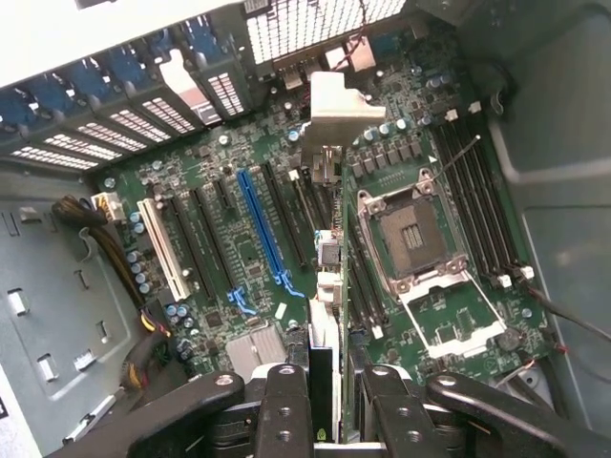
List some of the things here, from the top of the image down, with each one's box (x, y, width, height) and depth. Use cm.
- green computer motherboard: [97, 25, 450, 359]; 30.6 cm
- black cable bundle: [52, 196, 92, 112]; 24.3 cm
- black cable bundle: [527, 286, 84, 57]; 28.2 cm
- black cable bundle: [120, 329, 47, 61]; 25.0 cm

